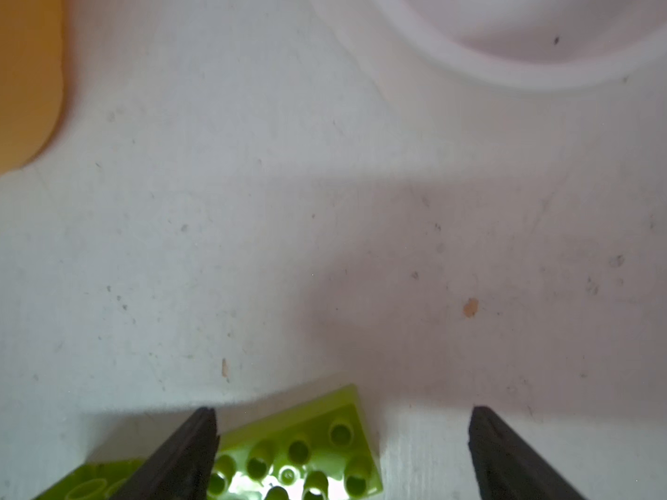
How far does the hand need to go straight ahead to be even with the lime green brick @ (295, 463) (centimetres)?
0.6 centimetres
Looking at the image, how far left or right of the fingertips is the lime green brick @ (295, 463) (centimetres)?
left by 1.4 centimetres
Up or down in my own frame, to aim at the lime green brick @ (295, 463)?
down
